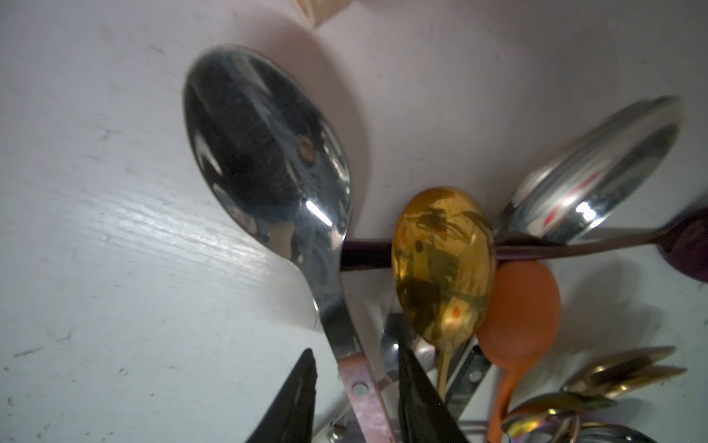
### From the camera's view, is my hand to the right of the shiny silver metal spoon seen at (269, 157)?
Yes

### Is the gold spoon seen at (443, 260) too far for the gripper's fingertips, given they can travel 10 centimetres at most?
No

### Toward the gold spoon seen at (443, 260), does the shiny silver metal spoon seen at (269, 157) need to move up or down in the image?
Down

